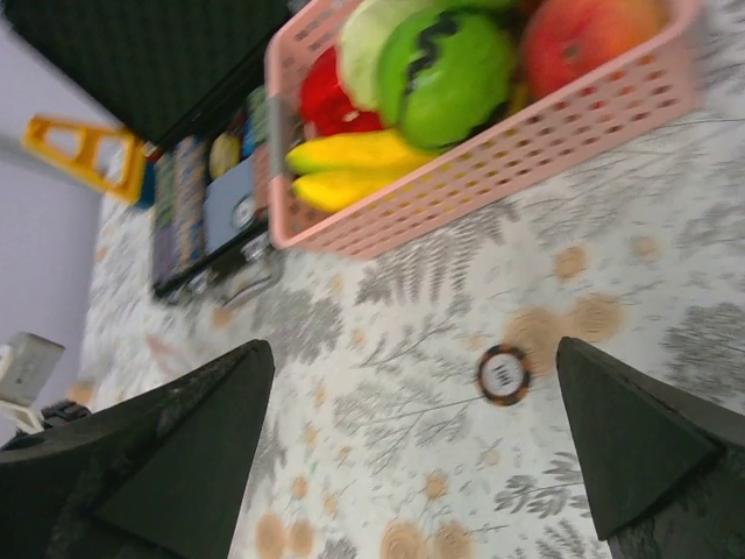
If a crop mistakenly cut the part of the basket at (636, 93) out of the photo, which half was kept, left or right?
left
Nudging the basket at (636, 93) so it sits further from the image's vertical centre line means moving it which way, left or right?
right
